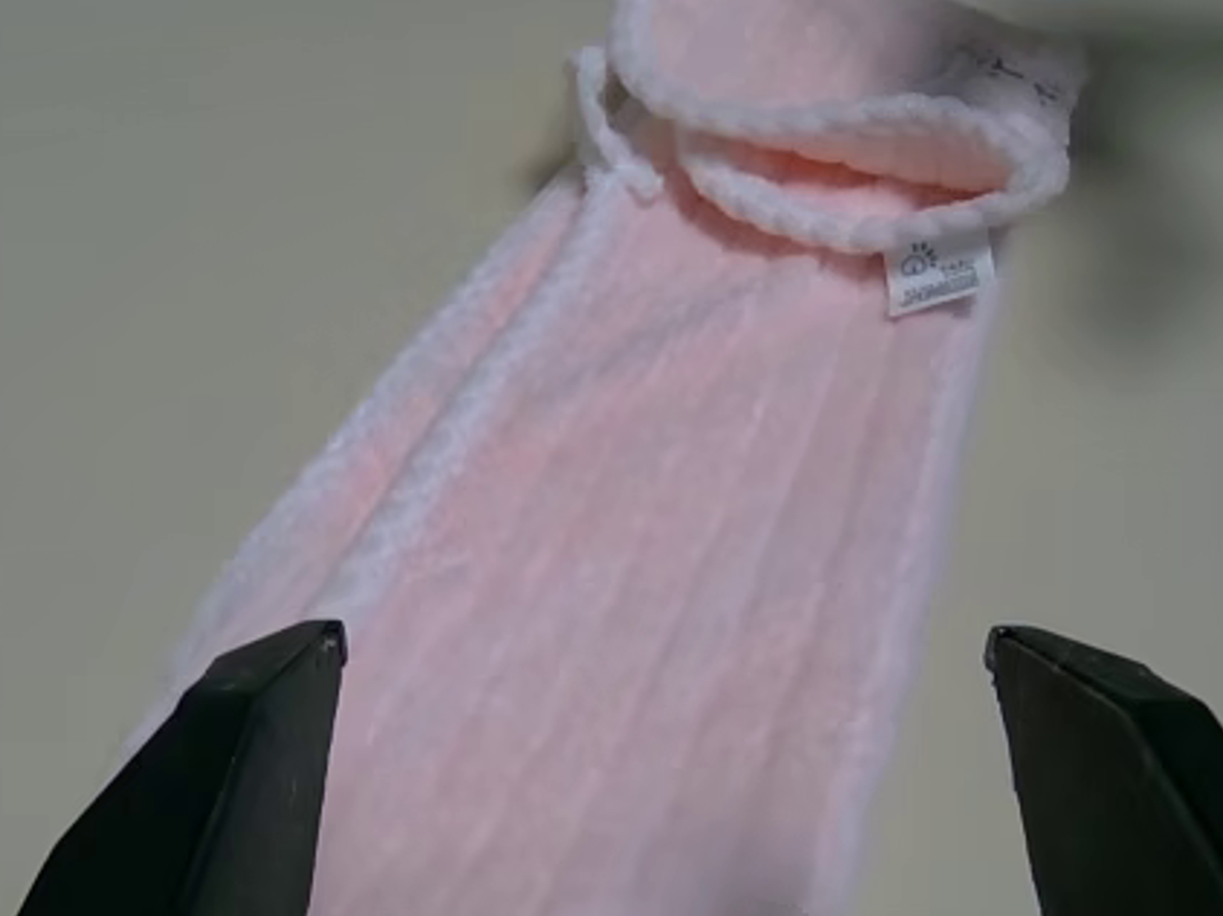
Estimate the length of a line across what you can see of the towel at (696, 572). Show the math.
True size ≈ 13.1 cm
Edges: (317, 455), (916, 640)
Apparent size = √((916 - 317)² + (640 - 455)²) = 627 px
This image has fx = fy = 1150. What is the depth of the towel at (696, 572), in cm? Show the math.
Depth = focal length × true size / apparent size = 1150 × 13.1 / 627 = 24.0 cm
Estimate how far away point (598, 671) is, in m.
0.215
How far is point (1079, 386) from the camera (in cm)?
27.8
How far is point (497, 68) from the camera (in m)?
0.372
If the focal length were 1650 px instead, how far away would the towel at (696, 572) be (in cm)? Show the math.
Depth = focal length × true size / apparent size = 1650 × 13.1 / 627 = 34.5 cm
